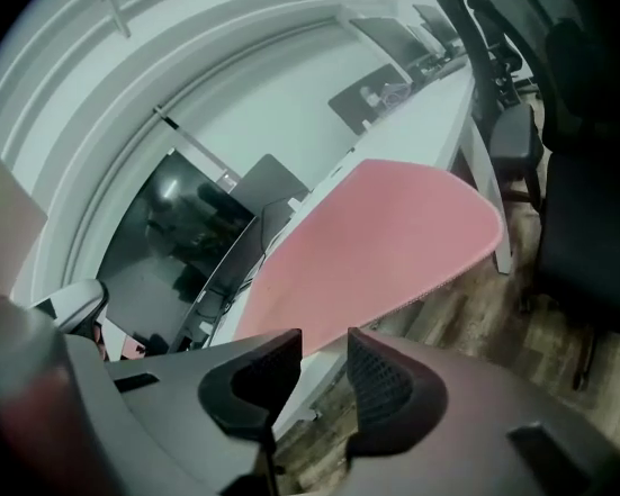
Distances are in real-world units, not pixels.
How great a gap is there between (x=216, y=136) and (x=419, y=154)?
1.097m

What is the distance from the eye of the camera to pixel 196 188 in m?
0.475

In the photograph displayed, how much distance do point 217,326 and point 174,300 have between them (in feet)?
0.580

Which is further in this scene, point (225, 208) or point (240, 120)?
point (240, 120)

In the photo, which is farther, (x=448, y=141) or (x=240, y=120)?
(x=240, y=120)

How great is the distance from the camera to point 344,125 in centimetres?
107.0

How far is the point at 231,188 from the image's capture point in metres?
0.906

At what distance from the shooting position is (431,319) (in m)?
0.735

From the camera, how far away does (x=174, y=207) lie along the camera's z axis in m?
0.458

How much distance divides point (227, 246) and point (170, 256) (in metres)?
0.192

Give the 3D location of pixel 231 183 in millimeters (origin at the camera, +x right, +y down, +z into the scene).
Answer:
(-457, -367, 910)

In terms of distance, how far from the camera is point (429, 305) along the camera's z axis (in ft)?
2.597

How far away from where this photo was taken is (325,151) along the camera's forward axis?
41.19 inches

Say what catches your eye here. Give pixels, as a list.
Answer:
- mat (376, 251)

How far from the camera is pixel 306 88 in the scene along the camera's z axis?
964 mm

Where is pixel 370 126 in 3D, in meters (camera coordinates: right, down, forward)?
(0.338, -0.697, 0.815)

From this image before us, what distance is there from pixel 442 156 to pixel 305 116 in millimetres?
1151

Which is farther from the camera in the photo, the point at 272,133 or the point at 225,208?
the point at 272,133
